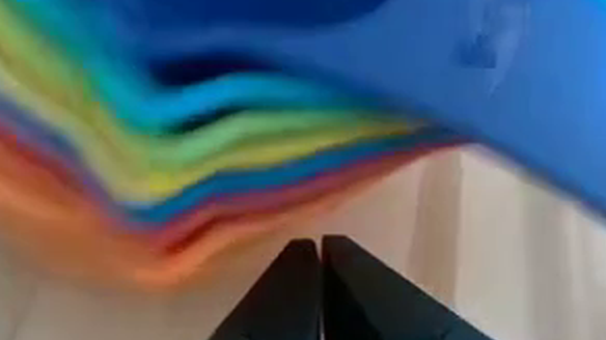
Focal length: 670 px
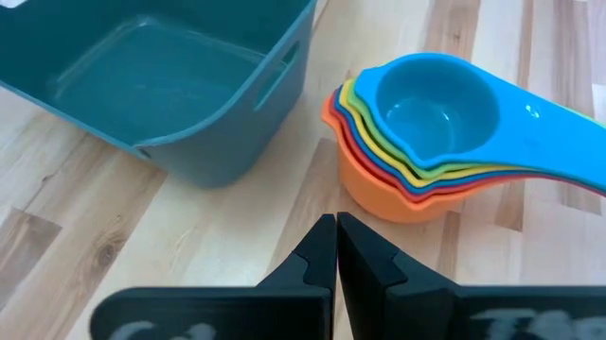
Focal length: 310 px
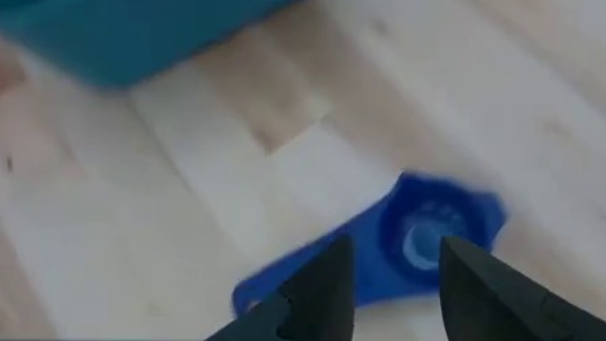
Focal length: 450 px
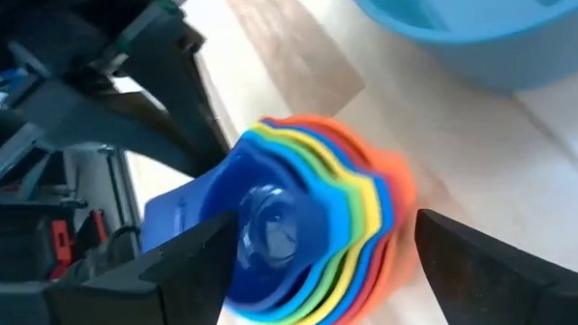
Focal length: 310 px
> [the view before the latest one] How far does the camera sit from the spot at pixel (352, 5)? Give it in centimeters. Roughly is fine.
28
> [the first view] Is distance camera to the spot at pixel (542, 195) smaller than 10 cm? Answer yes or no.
no
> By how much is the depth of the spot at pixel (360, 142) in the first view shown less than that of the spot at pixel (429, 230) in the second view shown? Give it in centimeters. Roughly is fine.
9
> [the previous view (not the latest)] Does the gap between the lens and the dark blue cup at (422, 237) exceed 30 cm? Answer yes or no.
no
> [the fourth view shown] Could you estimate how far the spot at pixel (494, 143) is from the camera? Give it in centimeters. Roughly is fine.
12
